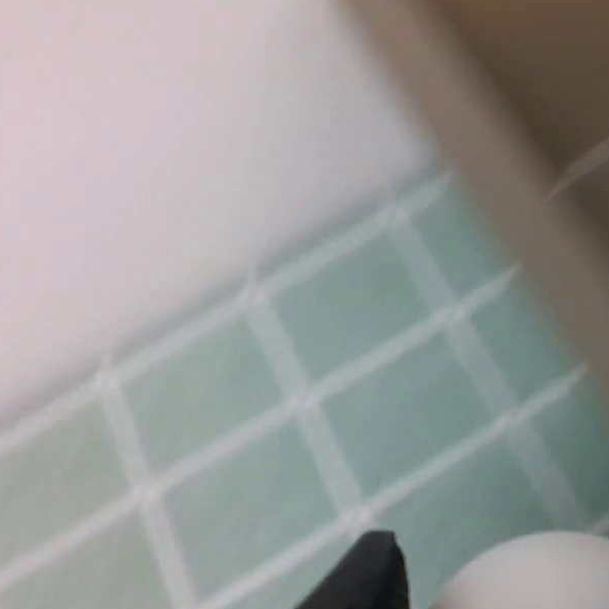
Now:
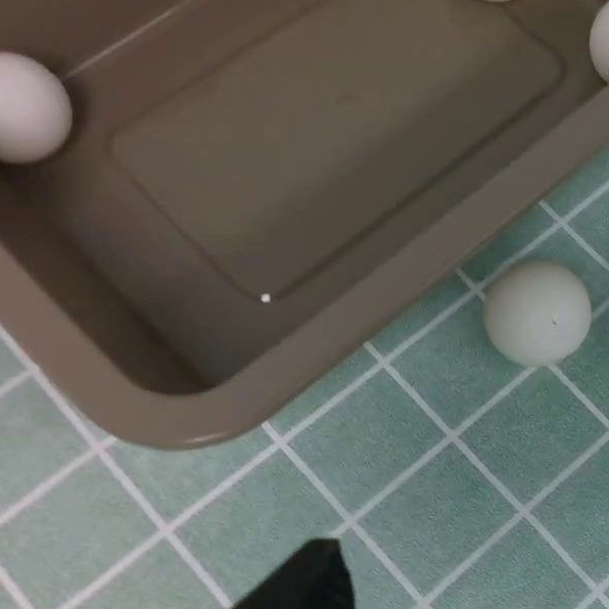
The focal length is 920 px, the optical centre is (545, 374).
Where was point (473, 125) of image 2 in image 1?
out of view
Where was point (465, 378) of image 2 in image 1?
out of view
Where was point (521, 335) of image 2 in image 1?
out of view
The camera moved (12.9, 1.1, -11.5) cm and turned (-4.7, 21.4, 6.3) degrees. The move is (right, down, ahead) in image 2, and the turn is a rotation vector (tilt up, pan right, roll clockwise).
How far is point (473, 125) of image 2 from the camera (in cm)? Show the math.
In image 1: out of view, so can't triangulate
Estimated depth ≈ 38.9 cm
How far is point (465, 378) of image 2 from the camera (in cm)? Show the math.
In image 1: out of view, so can't triangulate
Estimated depth ≈ 35.0 cm
